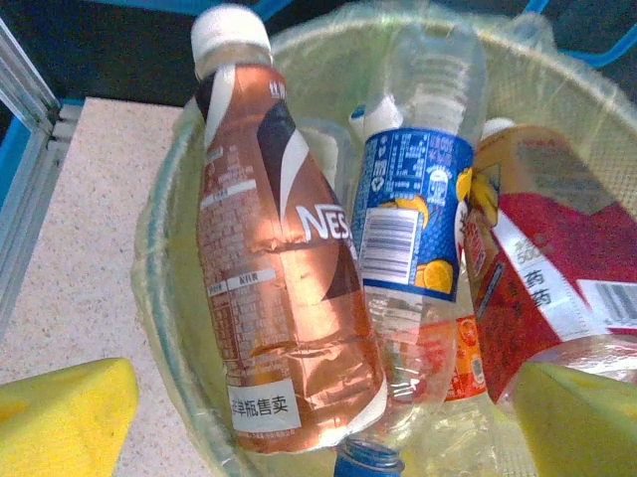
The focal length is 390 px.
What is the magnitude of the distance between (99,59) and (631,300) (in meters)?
0.530

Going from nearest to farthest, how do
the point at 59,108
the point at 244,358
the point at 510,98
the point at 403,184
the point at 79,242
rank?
1. the point at 244,358
2. the point at 403,184
3. the point at 510,98
4. the point at 79,242
5. the point at 59,108

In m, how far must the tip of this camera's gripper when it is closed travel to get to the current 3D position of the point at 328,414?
0.026

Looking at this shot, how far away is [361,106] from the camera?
10.23 inches

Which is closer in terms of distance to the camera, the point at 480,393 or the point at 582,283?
the point at 582,283

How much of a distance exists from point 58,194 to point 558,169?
0.488 meters

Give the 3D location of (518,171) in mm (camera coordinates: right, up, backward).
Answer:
(93, 31, -179)

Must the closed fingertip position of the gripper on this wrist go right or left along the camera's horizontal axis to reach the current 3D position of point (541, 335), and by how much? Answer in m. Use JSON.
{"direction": "right", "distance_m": 0.072}

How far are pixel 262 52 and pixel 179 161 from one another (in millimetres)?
56

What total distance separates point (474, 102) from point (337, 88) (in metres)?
0.087

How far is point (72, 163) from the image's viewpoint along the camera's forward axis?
0.458 metres

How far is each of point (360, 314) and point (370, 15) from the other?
168 millimetres

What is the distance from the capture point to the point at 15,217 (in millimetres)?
431

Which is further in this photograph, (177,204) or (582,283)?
(177,204)

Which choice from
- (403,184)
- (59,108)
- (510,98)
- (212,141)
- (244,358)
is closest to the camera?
(244,358)

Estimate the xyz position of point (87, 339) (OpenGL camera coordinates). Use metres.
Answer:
(-0.233, -0.102, -0.387)

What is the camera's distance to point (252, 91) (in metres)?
0.142

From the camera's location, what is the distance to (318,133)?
0.595 feet

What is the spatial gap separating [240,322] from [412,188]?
9.9cm

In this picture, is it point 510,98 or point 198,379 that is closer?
point 198,379

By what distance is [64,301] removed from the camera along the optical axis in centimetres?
39.8

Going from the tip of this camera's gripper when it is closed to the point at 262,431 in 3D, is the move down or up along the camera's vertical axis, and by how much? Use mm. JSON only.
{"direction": "down", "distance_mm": 24}

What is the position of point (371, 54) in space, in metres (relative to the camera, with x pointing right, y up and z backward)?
(0.032, 0.109, -0.229)

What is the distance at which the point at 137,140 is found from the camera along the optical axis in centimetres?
48.0

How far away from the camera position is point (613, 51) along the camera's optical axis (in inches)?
16.08

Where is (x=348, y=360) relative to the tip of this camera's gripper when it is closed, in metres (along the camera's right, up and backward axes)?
(0.008, -0.003, -0.025)

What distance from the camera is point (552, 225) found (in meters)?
0.148
